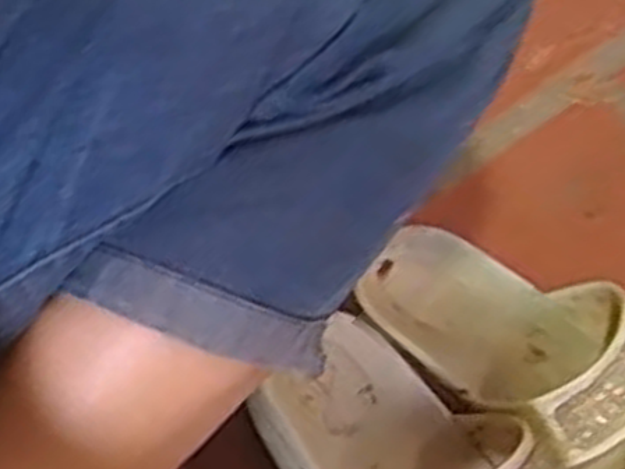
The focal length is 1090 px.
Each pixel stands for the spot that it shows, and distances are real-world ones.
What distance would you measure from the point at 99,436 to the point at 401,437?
0.192 m

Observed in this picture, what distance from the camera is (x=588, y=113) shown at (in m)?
0.666

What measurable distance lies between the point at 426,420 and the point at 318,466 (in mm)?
52

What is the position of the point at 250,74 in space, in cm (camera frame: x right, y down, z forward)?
(-1.9, -4.7, 32.6)

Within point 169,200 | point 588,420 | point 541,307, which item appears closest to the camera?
point 169,200

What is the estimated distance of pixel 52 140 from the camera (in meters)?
0.317

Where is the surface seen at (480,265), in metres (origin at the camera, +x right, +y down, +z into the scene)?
(0.079, 0.015, 0.548)

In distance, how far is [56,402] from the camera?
1.102ft

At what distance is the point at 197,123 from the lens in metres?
0.325

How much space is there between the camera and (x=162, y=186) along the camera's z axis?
12.91 inches

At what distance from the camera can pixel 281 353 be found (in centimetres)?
35.1

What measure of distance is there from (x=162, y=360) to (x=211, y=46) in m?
0.096

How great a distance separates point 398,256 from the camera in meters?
0.547

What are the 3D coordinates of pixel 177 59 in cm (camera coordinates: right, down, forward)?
(-4.0, -5.2, 32.1)

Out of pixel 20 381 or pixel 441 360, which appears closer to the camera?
pixel 20 381

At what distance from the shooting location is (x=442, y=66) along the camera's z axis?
1.157ft

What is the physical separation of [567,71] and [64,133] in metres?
0.431

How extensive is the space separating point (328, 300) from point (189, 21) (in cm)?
10.0

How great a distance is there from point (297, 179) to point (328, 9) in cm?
5.2

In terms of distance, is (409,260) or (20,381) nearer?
(20,381)

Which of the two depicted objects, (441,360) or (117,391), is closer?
(117,391)

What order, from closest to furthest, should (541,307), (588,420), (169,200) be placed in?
(169,200) → (588,420) → (541,307)

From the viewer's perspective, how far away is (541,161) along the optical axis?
0.631 meters
